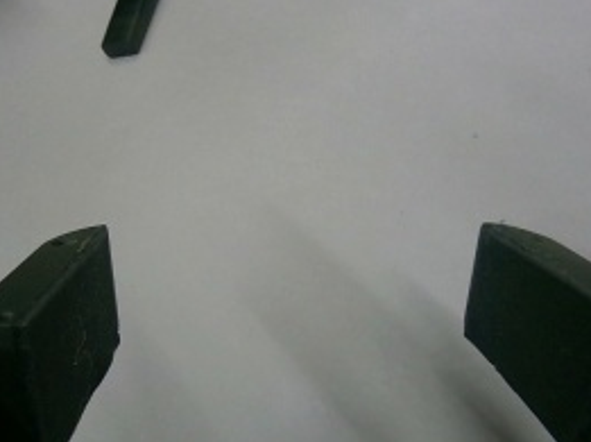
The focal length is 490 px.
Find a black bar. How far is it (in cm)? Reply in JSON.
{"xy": [130, 23], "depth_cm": 21.2}
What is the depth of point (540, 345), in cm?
8.1
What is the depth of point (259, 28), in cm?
19.4
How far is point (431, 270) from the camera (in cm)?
12.8
